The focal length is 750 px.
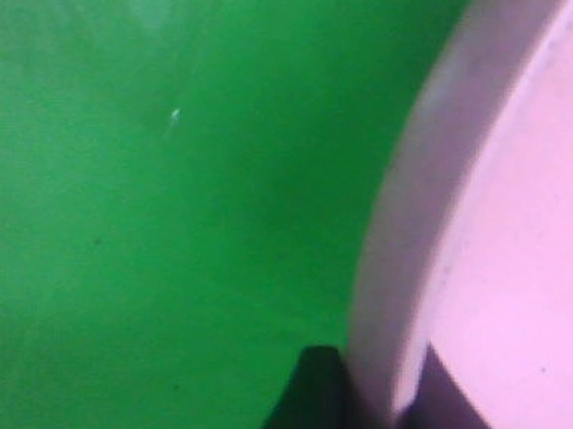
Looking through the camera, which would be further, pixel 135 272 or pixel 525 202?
pixel 135 272

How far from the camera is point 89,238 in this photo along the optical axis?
7.43 inches

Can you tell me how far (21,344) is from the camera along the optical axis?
0.19 m

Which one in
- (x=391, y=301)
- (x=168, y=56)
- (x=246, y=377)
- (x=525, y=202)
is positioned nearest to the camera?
(x=391, y=301)

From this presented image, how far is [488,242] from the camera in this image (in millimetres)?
127

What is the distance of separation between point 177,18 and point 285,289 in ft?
0.28

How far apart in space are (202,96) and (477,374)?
9.8cm

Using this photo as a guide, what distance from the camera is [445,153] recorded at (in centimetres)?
8.8

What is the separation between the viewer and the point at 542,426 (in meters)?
0.15

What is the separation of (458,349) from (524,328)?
0.062ft

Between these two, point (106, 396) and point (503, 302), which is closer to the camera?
point (503, 302)

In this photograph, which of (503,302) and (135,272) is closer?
(503,302)

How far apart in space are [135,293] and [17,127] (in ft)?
0.17

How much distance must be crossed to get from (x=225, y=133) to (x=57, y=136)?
4.2 cm

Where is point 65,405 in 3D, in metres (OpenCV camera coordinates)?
(-0.057, 0.050, 0.202)

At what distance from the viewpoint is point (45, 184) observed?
17.9cm

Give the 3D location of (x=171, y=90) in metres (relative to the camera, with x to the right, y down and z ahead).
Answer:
(-0.028, -0.030, 0.185)

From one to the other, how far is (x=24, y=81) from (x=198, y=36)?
41 millimetres

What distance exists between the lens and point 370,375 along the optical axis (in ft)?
0.32

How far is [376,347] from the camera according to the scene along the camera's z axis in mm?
96

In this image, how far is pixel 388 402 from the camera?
9.4 cm

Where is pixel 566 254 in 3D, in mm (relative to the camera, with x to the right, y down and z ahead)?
(54, 8, 142)

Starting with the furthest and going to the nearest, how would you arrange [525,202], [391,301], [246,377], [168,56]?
[246,377] → [168,56] → [525,202] → [391,301]
